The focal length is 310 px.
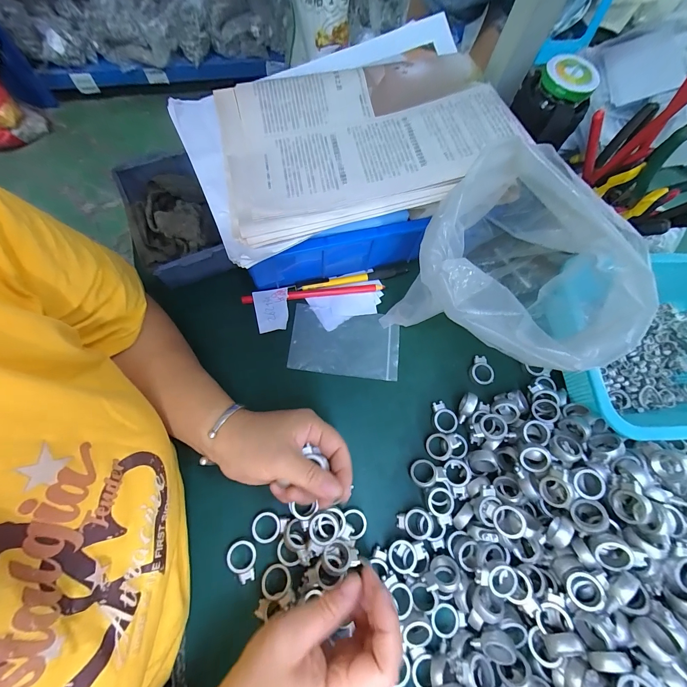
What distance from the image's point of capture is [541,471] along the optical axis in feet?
0.950

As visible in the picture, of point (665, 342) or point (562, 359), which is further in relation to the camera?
point (665, 342)

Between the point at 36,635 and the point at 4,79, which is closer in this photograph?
the point at 36,635

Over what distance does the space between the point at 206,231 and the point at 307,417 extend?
224 millimetres

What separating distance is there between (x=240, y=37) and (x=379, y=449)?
7.951ft

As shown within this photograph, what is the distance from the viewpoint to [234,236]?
28.5 cm

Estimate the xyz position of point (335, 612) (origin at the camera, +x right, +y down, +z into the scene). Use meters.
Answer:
(-0.005, 0.182, 0.209)

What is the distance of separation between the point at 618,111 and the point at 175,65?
242.6 centimetres

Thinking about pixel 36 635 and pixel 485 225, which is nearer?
pixel 36 635

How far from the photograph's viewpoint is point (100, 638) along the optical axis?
0.577 ft

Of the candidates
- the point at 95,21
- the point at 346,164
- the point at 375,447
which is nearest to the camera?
the point at 346,164

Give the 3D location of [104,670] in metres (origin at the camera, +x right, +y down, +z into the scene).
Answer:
(-0.133, 0.183, 0.173)

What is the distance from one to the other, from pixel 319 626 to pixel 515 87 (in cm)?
49.9

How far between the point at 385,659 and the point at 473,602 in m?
0.134

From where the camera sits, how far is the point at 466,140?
0.922ft

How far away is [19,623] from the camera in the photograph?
0.470 ft

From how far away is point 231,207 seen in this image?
29.7cm

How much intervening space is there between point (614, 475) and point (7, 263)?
0.459 metres

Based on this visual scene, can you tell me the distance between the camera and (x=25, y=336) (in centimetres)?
15.8

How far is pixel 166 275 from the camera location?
32.4 centimetres

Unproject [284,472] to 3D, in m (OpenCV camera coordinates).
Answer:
(-0.045, 0.098, 0.235)

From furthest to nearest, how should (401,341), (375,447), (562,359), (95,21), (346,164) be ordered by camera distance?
1. (95,21)
2. (401,341)
3. (375,447)
4. (346,164)
5. (562,359)

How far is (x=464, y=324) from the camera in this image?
9.84 inches
